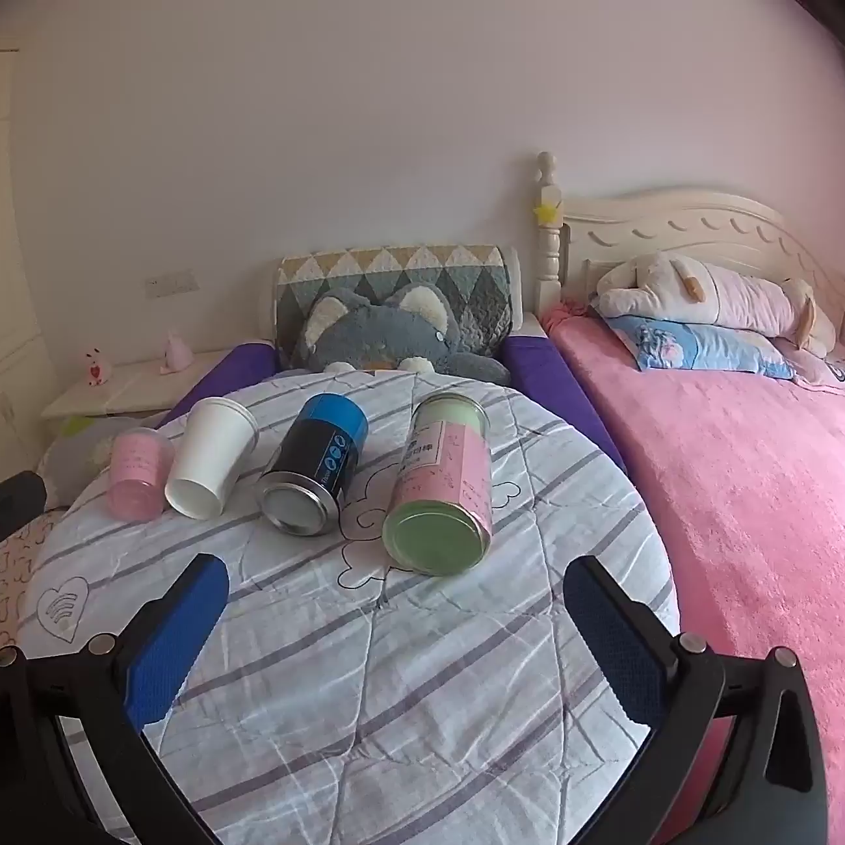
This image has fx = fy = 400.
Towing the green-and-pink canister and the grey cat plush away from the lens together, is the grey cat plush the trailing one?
No.
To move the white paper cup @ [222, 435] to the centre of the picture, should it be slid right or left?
Right.
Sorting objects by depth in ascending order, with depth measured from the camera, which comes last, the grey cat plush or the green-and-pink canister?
The grey cat plush.
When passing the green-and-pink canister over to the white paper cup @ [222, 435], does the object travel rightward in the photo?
No.
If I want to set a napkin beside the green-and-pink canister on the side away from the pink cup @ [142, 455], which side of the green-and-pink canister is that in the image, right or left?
Right.
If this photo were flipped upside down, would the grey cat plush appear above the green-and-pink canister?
No.
